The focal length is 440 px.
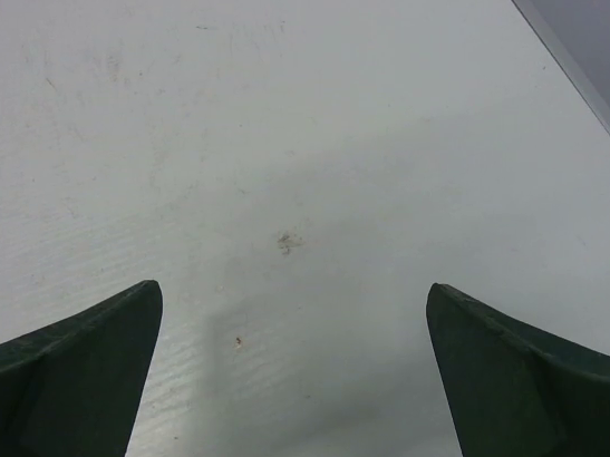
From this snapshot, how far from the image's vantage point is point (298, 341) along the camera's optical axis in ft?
0.637

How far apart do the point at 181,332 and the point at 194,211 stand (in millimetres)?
59

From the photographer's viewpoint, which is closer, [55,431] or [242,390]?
[55,431]

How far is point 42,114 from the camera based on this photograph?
23.3 cm

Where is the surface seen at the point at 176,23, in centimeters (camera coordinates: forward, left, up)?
(25.6, 7.5, 11.9)

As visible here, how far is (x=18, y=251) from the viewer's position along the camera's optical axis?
0.206 m

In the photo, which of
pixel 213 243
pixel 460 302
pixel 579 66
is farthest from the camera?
pixel 579 66

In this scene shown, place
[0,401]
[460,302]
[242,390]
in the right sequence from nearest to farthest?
[0,401]
[460,302]
[242,390]

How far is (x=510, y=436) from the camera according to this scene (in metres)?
0.092

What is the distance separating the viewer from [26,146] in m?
0.226

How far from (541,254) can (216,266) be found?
0.509 feet

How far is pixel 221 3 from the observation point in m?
0.262

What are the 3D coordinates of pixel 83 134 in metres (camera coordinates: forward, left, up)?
(0.229, 0.116, 0.049)

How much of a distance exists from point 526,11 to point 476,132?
0.108 meters

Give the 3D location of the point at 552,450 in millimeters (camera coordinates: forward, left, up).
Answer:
(77, -44, -40)

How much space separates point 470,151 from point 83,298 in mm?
204

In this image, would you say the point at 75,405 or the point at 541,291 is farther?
the point at 541,291

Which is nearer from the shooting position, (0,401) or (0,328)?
(0,401)

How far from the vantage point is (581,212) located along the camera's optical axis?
0.219 metres

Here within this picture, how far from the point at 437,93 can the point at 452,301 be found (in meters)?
0.153

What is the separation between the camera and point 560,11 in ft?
0.912

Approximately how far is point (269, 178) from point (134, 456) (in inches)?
5.41

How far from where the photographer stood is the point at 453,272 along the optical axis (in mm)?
206
